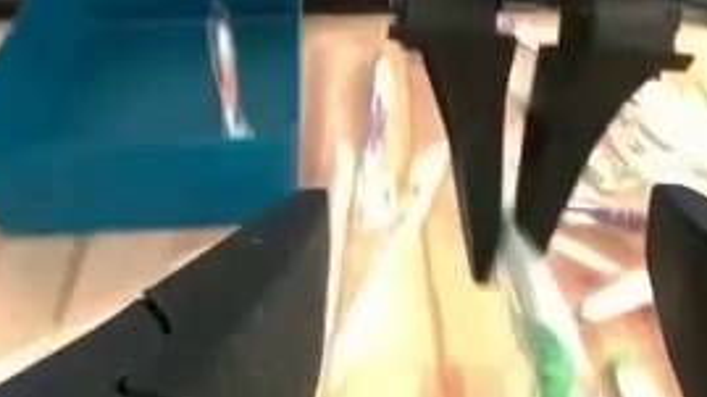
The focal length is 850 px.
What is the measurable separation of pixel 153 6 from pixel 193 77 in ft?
0.297

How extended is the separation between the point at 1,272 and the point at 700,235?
0.451 metres

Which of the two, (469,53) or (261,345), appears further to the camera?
(469,53)

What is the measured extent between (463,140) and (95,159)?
0.283m

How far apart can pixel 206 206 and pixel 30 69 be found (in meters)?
0.167

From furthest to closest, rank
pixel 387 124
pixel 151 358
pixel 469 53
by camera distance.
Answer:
pixel 387 124 > pixel 469 53 > pixel 151 358

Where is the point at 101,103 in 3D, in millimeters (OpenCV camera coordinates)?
(-170, -66, 594)

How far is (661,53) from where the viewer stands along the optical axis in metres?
0.210

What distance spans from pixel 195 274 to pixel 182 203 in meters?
0.409

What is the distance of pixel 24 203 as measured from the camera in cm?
48.1

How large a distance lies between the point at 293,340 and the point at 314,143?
46.2cm

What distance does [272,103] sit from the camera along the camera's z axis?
58.2cm

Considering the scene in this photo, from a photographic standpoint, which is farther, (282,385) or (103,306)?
(103,306)

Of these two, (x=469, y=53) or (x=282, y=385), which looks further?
(x=469, y=53)

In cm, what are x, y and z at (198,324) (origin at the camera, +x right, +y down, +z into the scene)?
(-1.2, 1.0, 7.3)

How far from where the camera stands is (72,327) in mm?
447

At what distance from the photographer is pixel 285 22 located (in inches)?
26.25

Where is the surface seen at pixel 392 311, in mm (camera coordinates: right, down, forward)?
(21, 56, 445)

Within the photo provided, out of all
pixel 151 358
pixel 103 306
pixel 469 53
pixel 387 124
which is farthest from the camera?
pixel 387 124

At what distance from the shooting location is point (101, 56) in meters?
0.639

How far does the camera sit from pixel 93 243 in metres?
0.492

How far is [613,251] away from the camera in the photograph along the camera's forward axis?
46.2 centimetres

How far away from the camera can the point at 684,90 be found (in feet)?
1.906
